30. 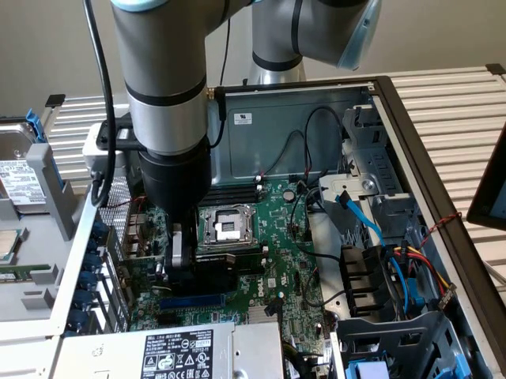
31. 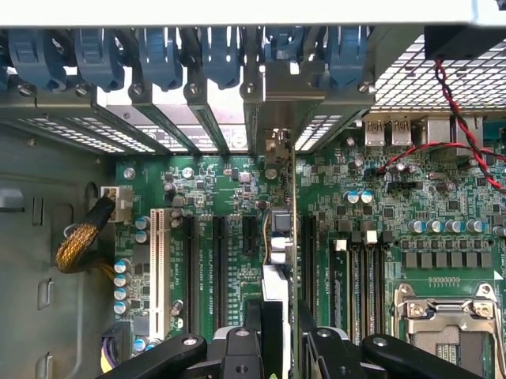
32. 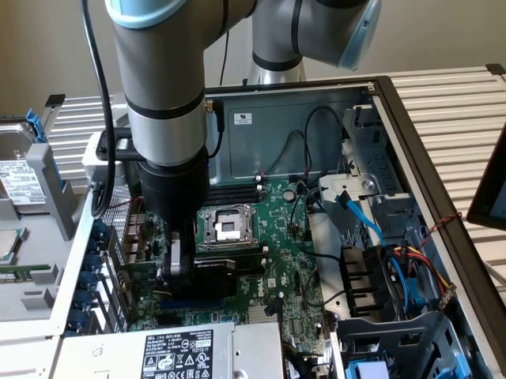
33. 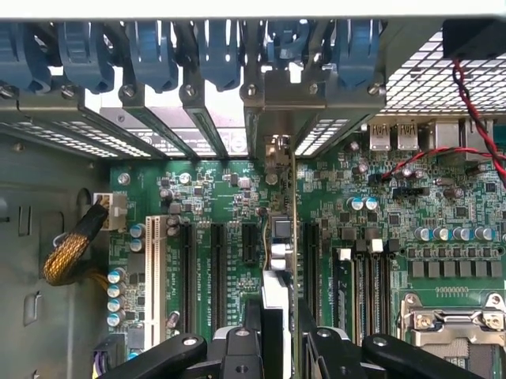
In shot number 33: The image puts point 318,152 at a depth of 18.9 centimeters.
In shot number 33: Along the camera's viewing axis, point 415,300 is 20.7 centimeters out.
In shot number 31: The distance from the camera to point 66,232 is 17.1 centimeters.
